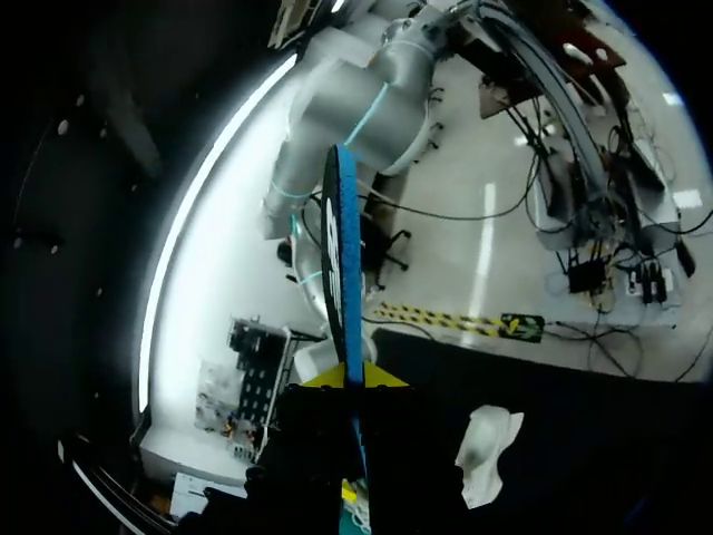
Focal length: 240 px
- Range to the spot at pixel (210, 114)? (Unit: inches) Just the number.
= 88.7
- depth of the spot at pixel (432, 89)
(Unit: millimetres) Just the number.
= 3036
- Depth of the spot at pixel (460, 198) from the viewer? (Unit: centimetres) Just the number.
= 186.5
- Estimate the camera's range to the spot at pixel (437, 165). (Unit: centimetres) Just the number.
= 235.3
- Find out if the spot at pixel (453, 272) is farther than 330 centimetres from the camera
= no
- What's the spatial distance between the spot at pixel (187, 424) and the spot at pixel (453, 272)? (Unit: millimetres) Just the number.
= 3984
